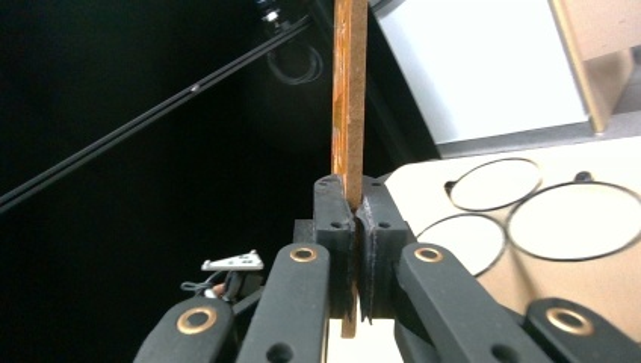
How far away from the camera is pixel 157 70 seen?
1.21 m

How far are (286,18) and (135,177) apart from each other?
93.4 cm

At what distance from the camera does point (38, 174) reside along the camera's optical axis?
1005 millimetres

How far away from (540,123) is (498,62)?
0.34 meters

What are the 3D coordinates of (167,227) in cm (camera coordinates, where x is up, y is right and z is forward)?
(-17.2, -56.5, 121.5)

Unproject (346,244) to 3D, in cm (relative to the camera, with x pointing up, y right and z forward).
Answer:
(-1.5, 0.7, 8.0)

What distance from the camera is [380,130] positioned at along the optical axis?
169.4 cm

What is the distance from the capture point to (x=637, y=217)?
0.723ft

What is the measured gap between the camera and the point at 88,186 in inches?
42.23

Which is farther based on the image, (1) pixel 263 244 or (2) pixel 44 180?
(1) pixel 263 244

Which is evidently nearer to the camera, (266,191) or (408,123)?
(266,191)

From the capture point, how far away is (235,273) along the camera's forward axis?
1.333 feet

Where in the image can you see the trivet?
[349,91]

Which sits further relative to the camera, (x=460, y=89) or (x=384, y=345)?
(x=460, y=89)

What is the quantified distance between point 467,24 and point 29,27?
1.60 meters

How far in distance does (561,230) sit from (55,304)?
1.32 meters

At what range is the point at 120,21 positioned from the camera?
1.15 meters

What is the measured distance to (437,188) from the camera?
1.837 ft
